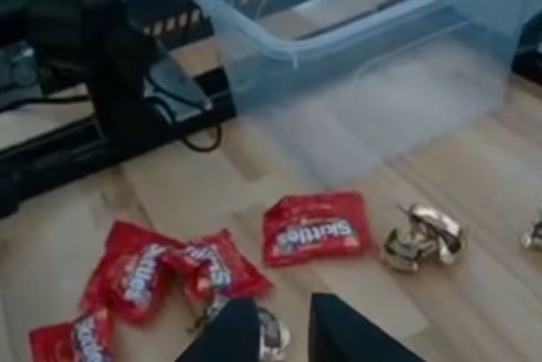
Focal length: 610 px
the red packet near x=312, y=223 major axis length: 82mm
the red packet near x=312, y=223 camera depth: 476mm
